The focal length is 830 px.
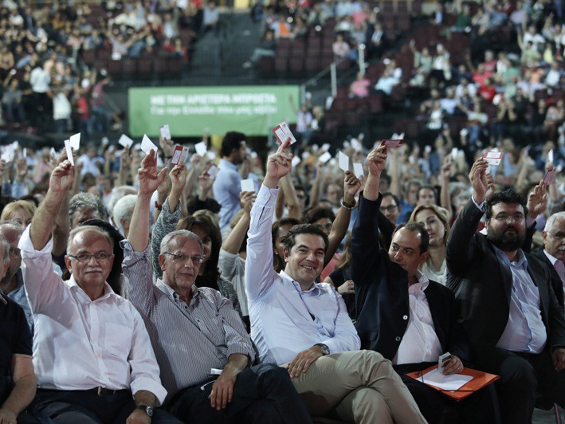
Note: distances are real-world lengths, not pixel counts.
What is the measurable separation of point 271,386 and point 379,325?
80cm

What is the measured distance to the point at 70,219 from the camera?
16.0 feet

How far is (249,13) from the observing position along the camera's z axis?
21.0 meters

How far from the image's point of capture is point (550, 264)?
4.95 metres

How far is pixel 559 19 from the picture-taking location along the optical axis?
57.9ft

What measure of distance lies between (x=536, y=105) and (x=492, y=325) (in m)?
11.0

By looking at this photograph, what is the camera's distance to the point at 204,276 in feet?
14.3

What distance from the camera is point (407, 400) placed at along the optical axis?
3.61 metres

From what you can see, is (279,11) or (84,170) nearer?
(84,170)

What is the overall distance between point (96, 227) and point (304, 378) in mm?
1145

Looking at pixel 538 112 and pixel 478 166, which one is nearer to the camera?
pixel 478 166

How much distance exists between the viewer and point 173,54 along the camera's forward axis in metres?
17.3

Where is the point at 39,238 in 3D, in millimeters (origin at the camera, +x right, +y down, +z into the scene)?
(-946, 104, 3238)

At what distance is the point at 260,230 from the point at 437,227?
1643mm

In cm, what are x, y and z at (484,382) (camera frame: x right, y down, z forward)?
(95, 81, 394)

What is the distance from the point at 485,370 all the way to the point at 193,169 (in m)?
2.98

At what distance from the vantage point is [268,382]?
3.53 meters

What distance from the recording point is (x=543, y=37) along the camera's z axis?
17107 mm

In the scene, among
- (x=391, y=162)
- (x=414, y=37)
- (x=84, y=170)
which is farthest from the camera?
(x=414, y=37)

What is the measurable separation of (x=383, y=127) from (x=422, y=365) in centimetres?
1114

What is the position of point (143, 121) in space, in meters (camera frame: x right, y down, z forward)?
(-2.56, -1.67, 15.40)

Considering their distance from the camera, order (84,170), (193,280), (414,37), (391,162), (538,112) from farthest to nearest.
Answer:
(414,37), (538,112), (84,170), (391,162), (193,280)

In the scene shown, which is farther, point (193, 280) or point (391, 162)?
point (391, 162)
